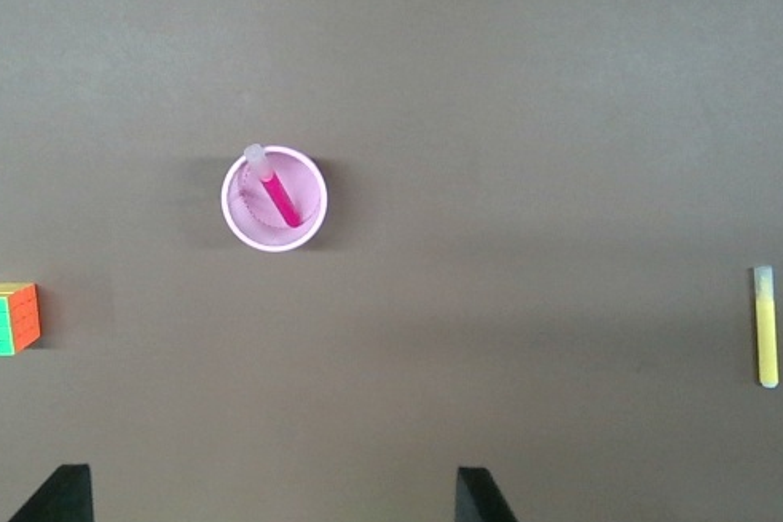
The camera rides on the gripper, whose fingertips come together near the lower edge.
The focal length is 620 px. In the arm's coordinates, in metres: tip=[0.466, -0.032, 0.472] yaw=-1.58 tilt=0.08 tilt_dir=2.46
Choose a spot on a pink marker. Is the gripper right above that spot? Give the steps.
Pink marker: at (257, 160)
Going straight down, the gripper lands at: (325, 264)
Gap right in the picture ≈ -0.053 m
Gap up in the picture ≈ 0.104 m
Picture right, in the arm's axes = (cos(yaw), sin(yaw)) = (cos(-1.58), sin(-1.58)) = (-0.009, -1.000)
Picture up, in the arm's axes = (-sin(yaw), cos(yaw)) = (1.000, -0.009)
Move = gap right × picture right + gap up × picture up = -0.053 × (-0.009, -1.000) + 0.104 × (1.000, -0.009) = (0.104, 0.052) m
Goal = tip + move = (0.466, -0.032) + (0.104, 0.052) = (0.570, 0.020) m
Length of the move = √(0.104² + 0.052²) = 0.116 m
Lined up (within 0.02 m)? 0.116 ≥ 0.02, so no
